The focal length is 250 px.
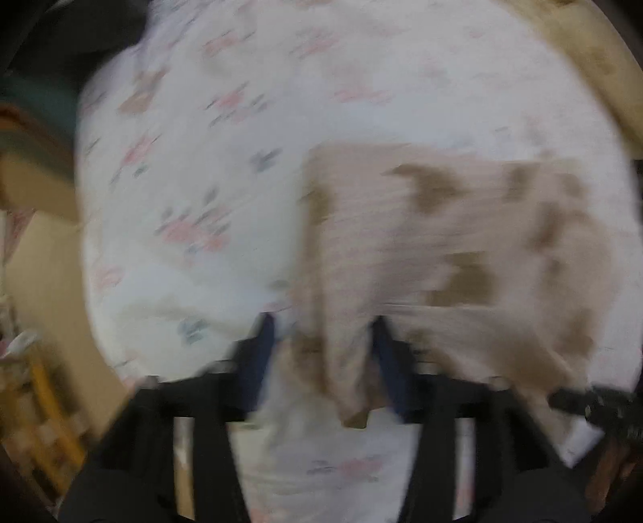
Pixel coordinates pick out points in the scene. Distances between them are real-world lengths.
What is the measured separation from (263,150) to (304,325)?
4.40 inches

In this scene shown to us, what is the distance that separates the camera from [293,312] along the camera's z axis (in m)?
0.133

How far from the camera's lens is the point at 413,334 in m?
0.128

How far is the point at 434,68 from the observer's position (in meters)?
0.164

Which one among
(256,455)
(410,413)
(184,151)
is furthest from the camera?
(184,151)

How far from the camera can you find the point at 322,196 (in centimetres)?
14.1

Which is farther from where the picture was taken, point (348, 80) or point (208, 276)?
point (348, 80)

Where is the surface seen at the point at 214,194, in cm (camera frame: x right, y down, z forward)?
(-6.9, -4.0, 14.2)

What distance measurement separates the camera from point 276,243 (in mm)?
140

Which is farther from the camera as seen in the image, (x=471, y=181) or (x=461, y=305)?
(x=471, y=181)

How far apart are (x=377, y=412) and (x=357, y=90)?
223mm

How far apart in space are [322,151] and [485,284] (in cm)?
13.3

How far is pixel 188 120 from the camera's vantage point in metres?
0.148

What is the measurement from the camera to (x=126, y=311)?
12.2cm

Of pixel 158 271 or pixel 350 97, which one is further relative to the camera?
pixel 350 97

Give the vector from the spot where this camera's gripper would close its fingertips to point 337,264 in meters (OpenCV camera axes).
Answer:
(0.008, -0.031, 0.002)

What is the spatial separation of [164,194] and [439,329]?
7.66 inches

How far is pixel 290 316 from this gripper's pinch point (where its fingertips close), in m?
0.018

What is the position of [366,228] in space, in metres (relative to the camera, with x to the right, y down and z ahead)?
(0.024, -0.017, 0.136)

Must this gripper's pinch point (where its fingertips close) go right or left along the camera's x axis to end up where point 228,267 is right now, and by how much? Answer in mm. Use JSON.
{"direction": "left", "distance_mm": 55}

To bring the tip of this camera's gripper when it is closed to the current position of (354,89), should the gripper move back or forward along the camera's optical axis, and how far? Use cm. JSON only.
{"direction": "forward", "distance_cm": 2.8}

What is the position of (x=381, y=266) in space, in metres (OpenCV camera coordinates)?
(0.031, 0.004, 0.133)

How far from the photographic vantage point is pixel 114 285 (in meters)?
0.125

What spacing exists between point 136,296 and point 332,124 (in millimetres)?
173

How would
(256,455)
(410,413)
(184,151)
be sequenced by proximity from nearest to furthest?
(410,413), (256,455), (184,151)

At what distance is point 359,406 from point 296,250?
3.74 inches

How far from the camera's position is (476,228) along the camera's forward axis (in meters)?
0.141
